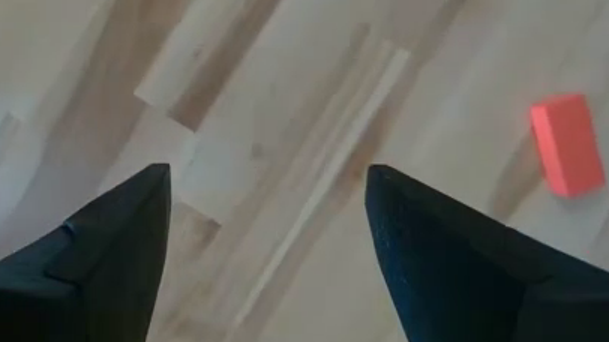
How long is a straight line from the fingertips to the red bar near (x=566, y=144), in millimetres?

278 mm

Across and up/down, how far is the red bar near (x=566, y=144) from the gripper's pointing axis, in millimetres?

right: 199 mm, down: 71 mm

